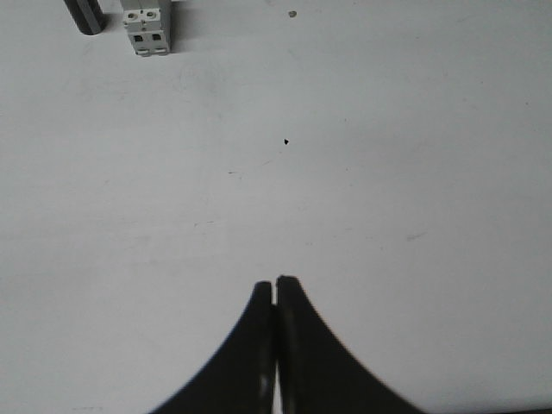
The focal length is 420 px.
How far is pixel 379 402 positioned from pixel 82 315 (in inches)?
11.97

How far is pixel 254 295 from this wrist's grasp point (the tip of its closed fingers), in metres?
0.02

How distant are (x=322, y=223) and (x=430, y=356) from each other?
0.406 feet

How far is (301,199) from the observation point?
35.8 cm

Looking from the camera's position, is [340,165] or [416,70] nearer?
[340,165]

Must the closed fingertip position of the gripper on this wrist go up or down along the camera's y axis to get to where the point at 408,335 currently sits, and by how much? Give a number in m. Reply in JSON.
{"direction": "down", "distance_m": 0.067}

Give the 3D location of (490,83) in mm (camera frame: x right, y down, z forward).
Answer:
(210, -110, 414)

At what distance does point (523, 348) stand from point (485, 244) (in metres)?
0.08

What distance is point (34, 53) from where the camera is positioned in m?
0.44

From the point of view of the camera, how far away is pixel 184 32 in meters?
0.45

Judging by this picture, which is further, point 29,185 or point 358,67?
point 358,67

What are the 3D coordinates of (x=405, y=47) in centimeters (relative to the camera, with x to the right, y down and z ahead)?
(13.6, -15.3, 43.7)

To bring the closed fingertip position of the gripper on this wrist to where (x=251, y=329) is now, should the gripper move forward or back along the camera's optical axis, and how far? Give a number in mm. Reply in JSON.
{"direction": "back", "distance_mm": 30}

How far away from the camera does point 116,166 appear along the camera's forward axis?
375 mm

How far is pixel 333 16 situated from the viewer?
0.46 meters

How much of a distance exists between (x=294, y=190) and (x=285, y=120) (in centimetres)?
7.4

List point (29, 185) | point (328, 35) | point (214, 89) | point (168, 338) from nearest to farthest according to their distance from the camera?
point (168, 338)
point (29, 185)
point (214, 89)
point (328, 35)

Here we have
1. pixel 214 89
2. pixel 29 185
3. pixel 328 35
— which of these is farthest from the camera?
pixel 328 35

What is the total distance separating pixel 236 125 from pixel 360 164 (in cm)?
11.9

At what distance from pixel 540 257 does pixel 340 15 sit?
30.5 centimetres

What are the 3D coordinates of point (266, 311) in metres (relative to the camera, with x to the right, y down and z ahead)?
(-0.002, 0.025, 0.094)

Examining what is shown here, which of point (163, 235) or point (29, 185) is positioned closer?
point (163, 235)

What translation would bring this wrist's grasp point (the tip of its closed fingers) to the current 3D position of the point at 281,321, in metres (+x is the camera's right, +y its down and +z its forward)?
(-0.001, -0.005, -0.026)

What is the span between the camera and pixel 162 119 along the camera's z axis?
398 mm

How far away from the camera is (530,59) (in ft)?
1.40

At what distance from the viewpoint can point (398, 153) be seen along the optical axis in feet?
1.24

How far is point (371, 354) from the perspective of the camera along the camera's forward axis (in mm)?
301
